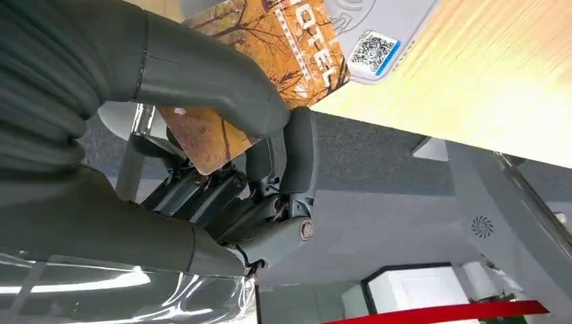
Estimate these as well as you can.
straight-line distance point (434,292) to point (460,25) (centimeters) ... 370.1
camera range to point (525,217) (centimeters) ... 117.3
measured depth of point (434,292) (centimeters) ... 320.6
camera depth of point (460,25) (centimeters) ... 19.4
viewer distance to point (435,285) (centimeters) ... 326.3
